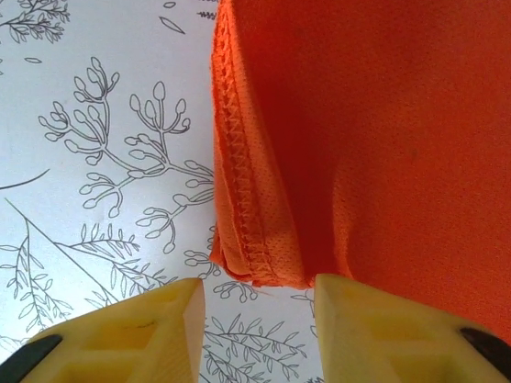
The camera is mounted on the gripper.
Prompt: Tell me the sideways offset of the inside-out t-shirt at (378,107) relative to the end effector.
Response: right: 3.7 centimeters

Prompt: From the tips of the fingers, how far forward along the approach axis is the inside-out t-shirt at (378,107)?
Response: 3.8 centimeters

